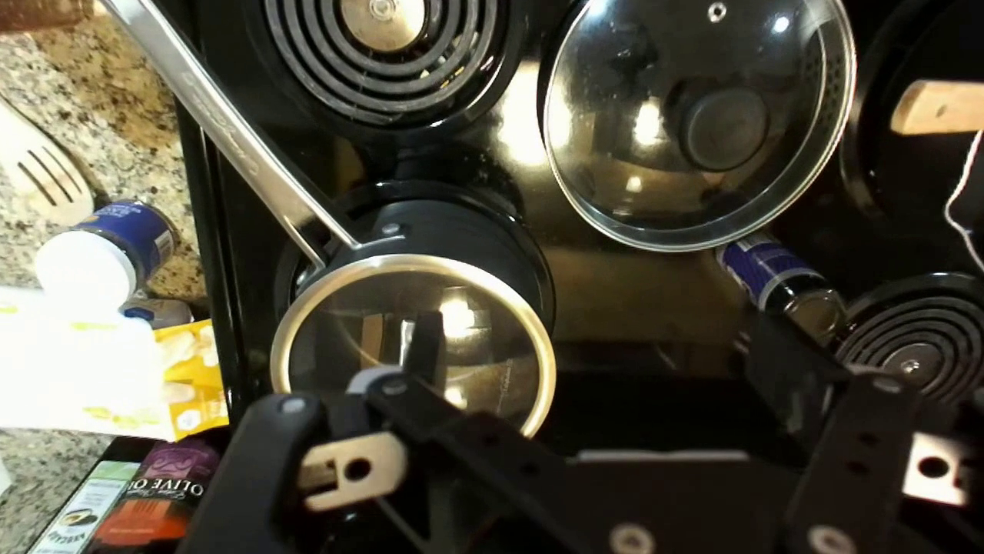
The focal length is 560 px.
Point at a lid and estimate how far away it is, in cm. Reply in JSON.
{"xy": [698, 101], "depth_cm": 32.6}
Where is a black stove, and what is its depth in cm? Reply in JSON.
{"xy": [650, 310], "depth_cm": 50.3}
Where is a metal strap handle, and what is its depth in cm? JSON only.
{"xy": [162, 41], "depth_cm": 27.2}
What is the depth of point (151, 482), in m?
0.52
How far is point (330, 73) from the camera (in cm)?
37.9
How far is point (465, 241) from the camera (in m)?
0.35
